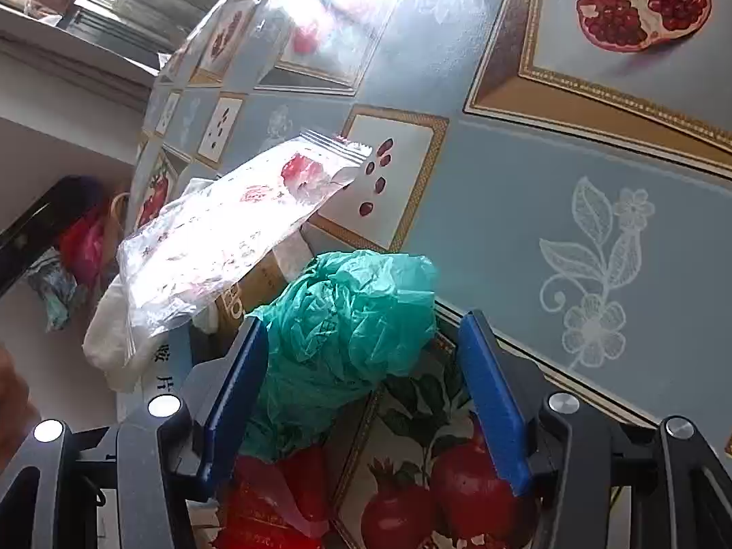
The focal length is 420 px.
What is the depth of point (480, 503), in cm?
11.4
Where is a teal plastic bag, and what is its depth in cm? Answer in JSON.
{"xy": [355, 320], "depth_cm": 12.4}
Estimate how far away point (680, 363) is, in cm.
8.6
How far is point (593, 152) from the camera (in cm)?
12.2
